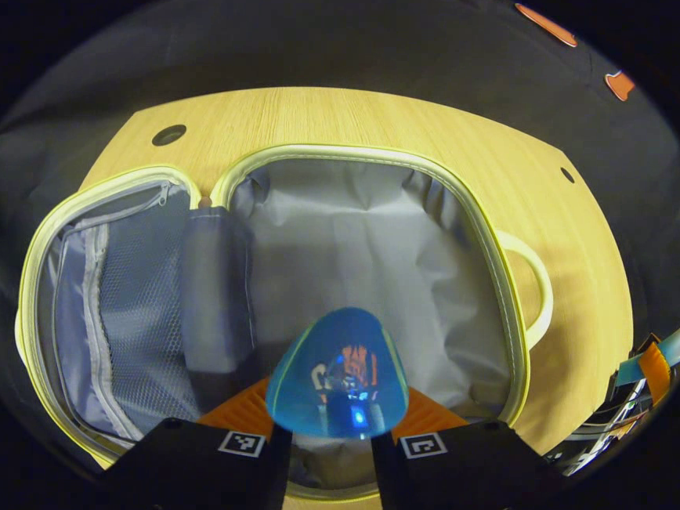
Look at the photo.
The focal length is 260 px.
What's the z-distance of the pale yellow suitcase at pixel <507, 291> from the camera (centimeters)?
17.3 cm

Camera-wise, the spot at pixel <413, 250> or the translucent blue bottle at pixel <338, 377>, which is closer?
the translucent blue bottle at pixel <338, 377>

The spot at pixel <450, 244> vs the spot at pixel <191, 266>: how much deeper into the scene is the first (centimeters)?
9.6 cm

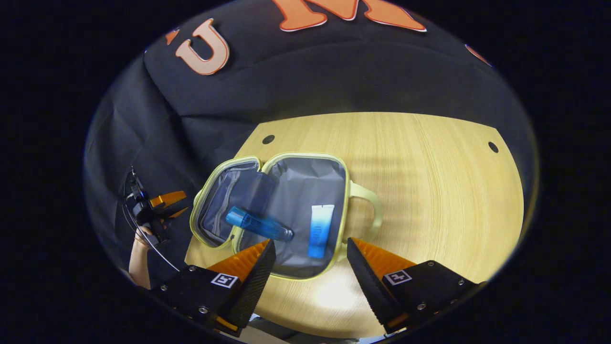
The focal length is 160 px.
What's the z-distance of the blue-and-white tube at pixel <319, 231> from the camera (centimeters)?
28.8 cm

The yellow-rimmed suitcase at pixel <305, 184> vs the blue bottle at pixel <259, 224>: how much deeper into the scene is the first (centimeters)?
9.9 cm

